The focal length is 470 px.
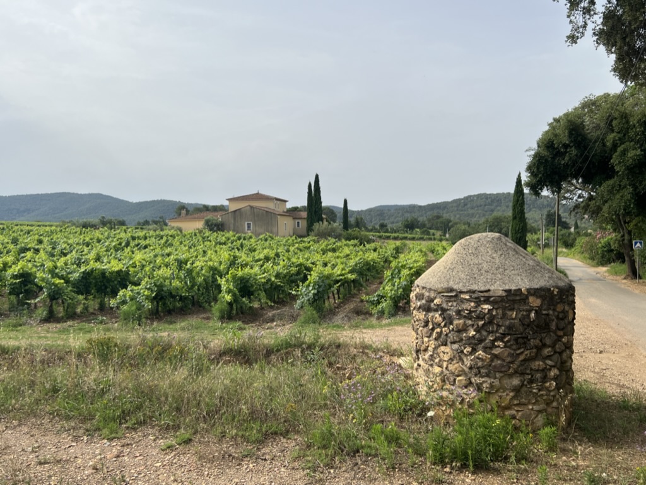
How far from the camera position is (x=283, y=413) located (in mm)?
5395

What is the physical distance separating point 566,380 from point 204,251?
19.2 metres

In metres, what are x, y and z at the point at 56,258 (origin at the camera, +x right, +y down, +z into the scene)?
(-11.19, 0.66, 19.70)

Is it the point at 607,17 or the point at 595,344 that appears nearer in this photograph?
the point at 595,344

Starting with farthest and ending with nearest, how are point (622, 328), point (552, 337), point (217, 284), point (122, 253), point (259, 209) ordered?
point (259, 209) > point (122, 253) > point (217, 284) > point (622, 328) > point (552, 337)

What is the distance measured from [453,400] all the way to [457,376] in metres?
0.26

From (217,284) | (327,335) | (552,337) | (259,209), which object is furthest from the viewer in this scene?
(259,209)

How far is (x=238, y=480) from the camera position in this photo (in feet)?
13.8

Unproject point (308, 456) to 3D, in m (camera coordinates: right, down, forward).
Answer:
(-0.14, 2.09, 4.57)

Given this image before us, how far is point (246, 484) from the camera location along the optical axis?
413 centimetres

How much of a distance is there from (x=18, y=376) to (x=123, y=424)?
217 cm

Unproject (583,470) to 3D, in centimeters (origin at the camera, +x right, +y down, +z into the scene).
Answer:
(234, 206, 423)

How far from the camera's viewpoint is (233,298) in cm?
1272

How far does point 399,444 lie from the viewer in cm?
475

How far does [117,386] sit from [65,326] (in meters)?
7.00

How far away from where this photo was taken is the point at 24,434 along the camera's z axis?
520 centimetres

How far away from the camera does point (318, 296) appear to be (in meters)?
13.2

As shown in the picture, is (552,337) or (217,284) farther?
(217,284)

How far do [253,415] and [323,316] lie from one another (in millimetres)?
7786

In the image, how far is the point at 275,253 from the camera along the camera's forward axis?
821 inches

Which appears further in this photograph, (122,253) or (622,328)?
(122,253)

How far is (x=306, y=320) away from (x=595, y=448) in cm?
818

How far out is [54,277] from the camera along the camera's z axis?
531 inches
